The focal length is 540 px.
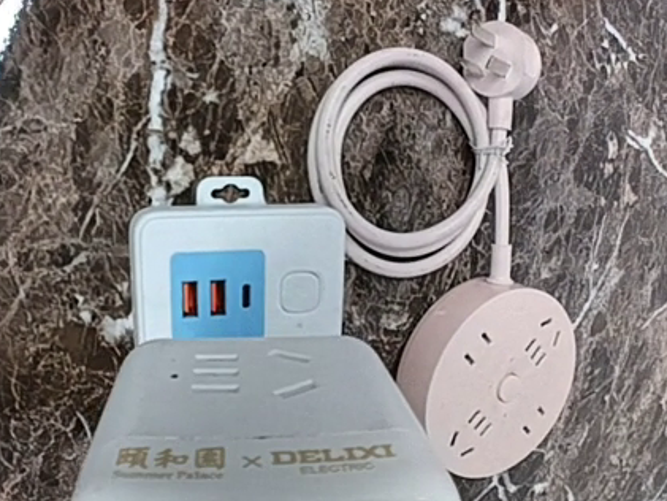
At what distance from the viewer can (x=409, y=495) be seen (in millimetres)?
66

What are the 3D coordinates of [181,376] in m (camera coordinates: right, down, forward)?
(-0.026, 0.022, 0.091)

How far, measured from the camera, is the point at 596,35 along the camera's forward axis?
0.955ft

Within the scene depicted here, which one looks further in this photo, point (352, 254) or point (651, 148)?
point (651, 148)

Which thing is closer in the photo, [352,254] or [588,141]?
[352,254]

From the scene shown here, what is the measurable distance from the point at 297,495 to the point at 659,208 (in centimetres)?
36.6

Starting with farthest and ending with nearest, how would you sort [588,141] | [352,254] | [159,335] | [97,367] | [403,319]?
[588,141], [403,319], [352,254], [97,367], [159,335]

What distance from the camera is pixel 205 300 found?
7.28 inches

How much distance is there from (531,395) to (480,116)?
0.141 meters

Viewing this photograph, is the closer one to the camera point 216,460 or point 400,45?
point 216,460

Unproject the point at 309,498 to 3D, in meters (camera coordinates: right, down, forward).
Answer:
(-0.002, 0.031, 0.063)

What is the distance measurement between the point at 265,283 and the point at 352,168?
2.79 inches

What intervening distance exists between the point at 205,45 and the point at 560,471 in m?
0.338

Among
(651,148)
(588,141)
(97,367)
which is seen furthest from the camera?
(651,148)

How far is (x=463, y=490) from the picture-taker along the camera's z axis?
0.969 ft

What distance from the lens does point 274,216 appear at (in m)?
0.192

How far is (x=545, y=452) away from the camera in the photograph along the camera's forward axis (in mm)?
322

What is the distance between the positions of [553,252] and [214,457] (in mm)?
268

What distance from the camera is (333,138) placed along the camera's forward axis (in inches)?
8.27

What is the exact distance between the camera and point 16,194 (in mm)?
179

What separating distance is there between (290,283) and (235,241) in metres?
0.026

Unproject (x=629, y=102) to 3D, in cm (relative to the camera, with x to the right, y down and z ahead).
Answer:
(19.4, -9.5, 31.0)

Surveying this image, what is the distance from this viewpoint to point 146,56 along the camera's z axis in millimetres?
192
